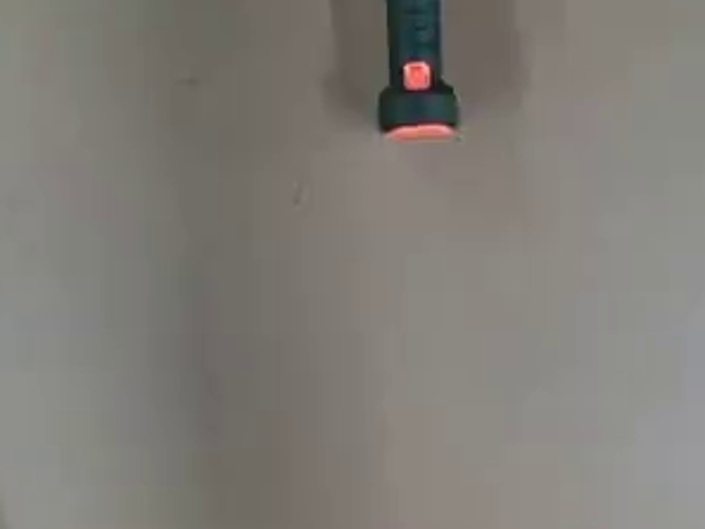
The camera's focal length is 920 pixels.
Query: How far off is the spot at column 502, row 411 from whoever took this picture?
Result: I'd estimate 63.0 cm.
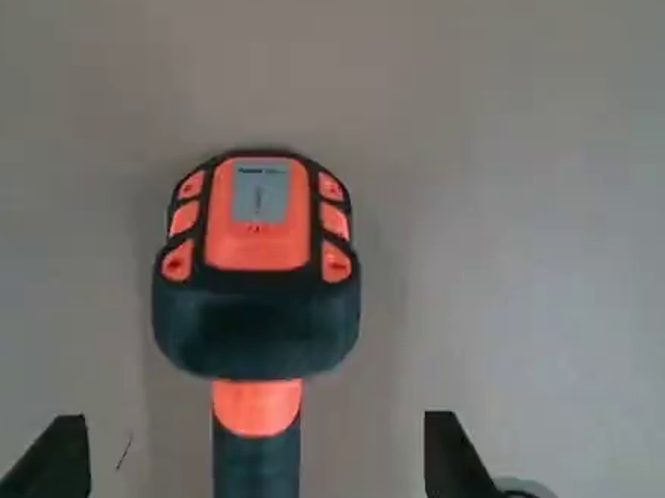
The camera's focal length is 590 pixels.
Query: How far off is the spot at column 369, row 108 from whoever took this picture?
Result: I'd estimate 25.0 cm.
